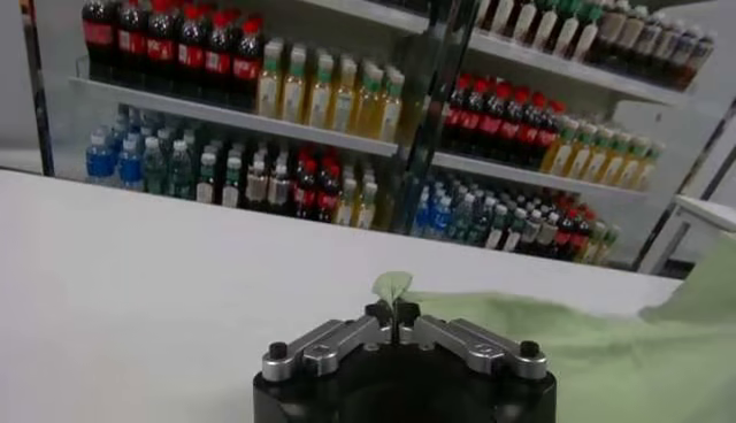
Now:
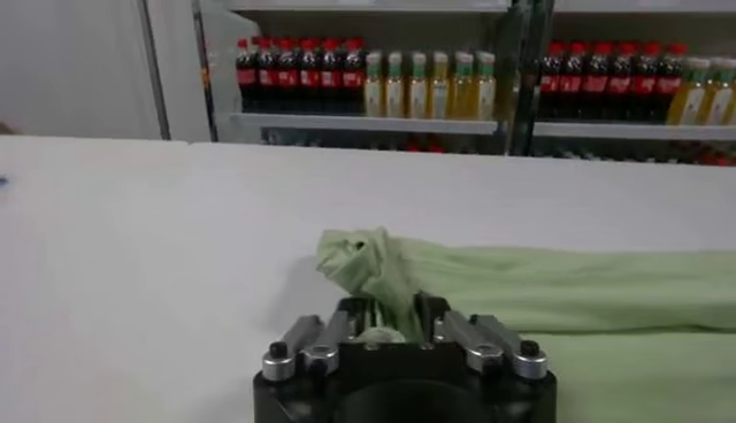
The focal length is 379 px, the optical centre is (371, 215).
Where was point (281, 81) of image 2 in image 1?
[149, 50]
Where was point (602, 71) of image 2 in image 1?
[497, 114]
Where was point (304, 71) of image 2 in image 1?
[183, 46]
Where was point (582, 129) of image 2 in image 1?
[473, 166]
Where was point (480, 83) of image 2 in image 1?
[386, 102]
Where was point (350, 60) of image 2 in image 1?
[244, 45]
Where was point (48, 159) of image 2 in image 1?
out of view
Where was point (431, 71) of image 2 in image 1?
[337, 79]
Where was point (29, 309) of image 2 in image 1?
out of view
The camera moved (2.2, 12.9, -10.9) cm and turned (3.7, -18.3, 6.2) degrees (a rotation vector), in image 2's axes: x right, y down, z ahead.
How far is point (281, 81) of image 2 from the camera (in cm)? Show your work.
Same point in image 1: (149, 50)
Lens distortion: small
With the camera's turn undone = (149, 50) rotated by (-3.7, 18.3, -6.2) degrees = (281, 112)
Disparity in y = 112 - 81 = 31 px
Pixels from centre = 112 - 215 = -103 px
Depth = (focal length · move down - pixels from centre · move ahead) / disparity = (379 · 12.9 - (-103) · (-10.9)) / 31 = (4889.1 - 1122.7) / 31 = 3766.4 / 31 = 121.5 cm
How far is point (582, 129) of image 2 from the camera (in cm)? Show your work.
Same point in image 1: (473, 166)
Lens distortion: small
With the camera's turn undone = (473, 166) rotated by (-3.7, 18.3, -6.2) degrees = (613, 166)
Disparity in y = 166 - 129 = 37 px
Pixels from centre = 166 - 215 = -49 px
Depth = (focal length · move down - pixels from centre · move ahead) / disparity = (379 · 12.9 - (-49) · (-10.9)) / 37 = (4889.1 - 534.1) / 37 = 4355 / 37 = 117.7 cm
